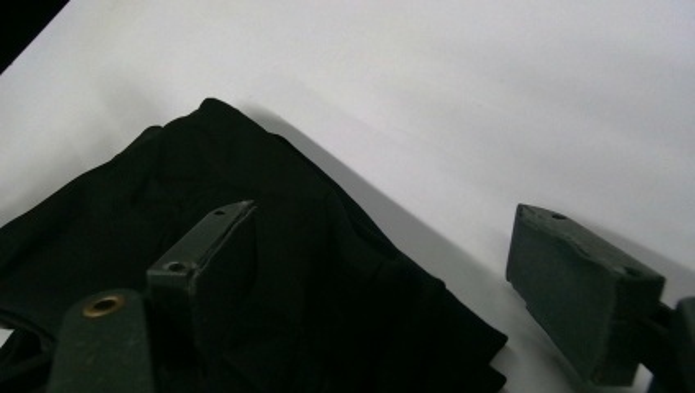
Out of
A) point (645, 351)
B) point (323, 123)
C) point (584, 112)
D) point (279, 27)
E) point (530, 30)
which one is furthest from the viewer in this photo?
point (279, 27)

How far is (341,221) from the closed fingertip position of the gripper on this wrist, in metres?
0.011

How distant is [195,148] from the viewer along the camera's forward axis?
0.573ft

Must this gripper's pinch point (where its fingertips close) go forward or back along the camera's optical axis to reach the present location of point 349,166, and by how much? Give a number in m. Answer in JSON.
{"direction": "forward", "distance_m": 0.034}

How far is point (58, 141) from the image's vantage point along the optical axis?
28.6 centimetres

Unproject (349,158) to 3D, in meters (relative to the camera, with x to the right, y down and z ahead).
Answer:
(0.001, -0.016, 0.148)

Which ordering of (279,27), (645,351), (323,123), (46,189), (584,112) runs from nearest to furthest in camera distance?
(645,351) → (584,112) → (323,123) → (279,27) → (46,189)

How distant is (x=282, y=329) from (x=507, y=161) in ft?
0.290

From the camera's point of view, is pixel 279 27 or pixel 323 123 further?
pixel 279 27

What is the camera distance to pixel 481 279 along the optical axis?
10.3 cm

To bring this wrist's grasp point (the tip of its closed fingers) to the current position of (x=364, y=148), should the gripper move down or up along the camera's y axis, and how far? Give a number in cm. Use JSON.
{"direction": "up", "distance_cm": 2.6}

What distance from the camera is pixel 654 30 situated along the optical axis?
113mm

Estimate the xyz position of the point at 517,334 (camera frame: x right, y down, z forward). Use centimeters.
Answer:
(3.9, 3.2, 8.2)

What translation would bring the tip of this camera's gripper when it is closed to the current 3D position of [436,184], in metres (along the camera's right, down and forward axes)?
(0.023, -0.011, 0.013)

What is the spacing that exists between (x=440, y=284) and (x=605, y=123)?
0.236 feet

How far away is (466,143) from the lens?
0.127 meters

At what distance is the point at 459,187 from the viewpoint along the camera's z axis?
0.121 meters

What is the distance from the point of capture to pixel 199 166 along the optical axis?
0.558 ft

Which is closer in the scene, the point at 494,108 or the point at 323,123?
the point at 494,108

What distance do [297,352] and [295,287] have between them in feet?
0.063

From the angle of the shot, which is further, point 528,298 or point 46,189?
point 46,189

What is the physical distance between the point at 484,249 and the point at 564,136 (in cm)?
4.5

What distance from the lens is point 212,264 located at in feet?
0.229

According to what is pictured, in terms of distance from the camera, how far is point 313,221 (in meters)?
0.125

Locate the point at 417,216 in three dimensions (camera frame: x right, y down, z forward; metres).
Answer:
(0.024, 0.007, 0.124)

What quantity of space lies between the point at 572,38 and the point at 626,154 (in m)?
0.049
